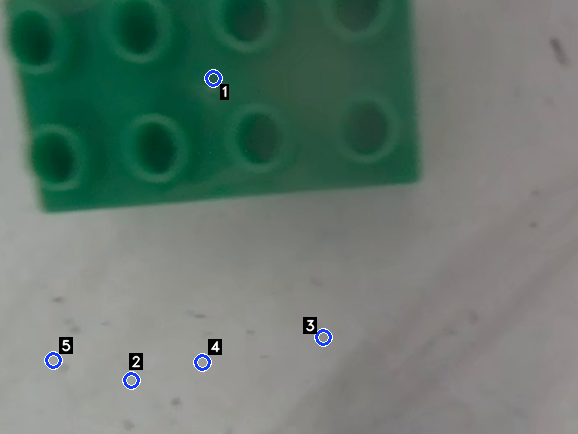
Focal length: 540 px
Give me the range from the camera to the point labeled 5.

12.2 cm

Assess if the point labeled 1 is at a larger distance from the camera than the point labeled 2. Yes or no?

no

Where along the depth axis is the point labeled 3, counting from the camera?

10.9 cm

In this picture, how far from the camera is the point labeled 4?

11.5 cm

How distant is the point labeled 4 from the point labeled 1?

5.5 cm

